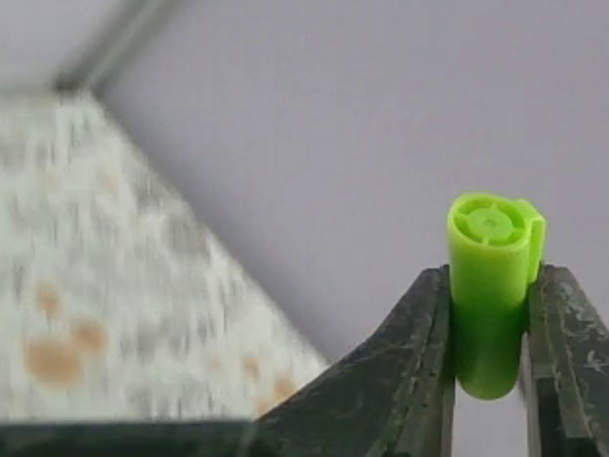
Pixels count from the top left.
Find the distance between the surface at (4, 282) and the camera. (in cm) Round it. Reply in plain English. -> The camera is separated from the surface at (4, 282) by 64 centimetres.
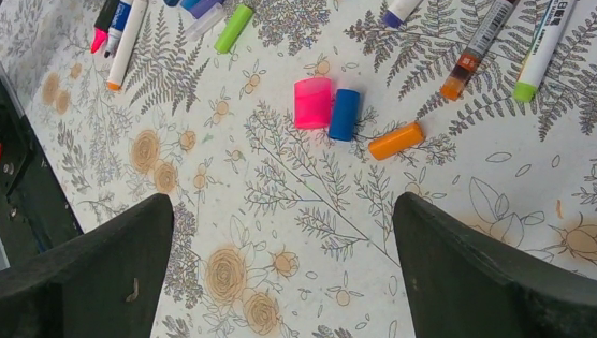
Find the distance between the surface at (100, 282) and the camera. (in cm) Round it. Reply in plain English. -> The camera is separated from the surface at (100, 282) by 9 centimetres.
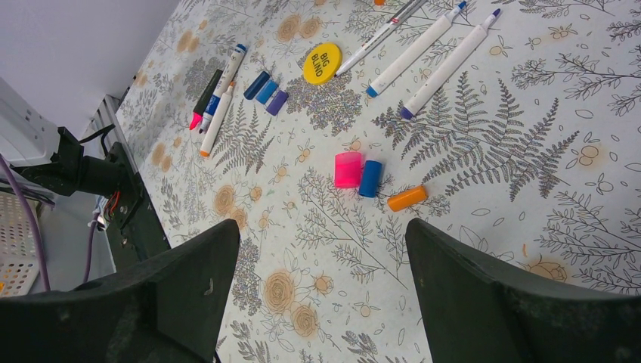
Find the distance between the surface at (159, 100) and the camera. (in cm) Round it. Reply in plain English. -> The camera is separated from the surface at (159, 100) by 60 centimetres.
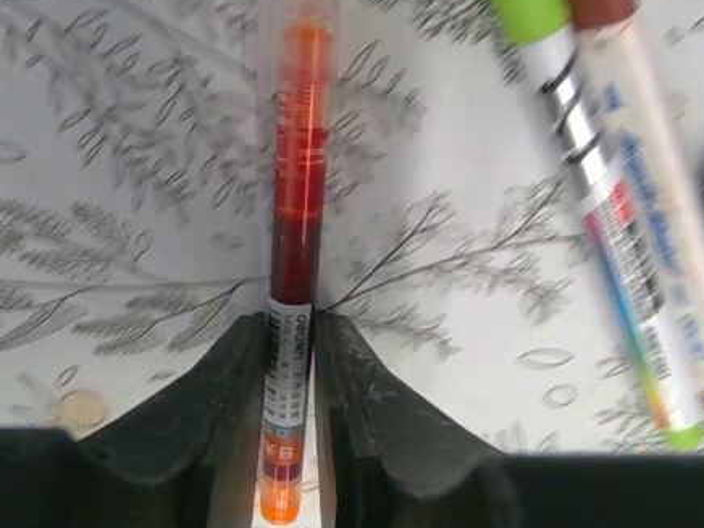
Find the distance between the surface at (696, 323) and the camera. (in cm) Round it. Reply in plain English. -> The camera is separated from the surface at (696, 323) by 15 centimetres.
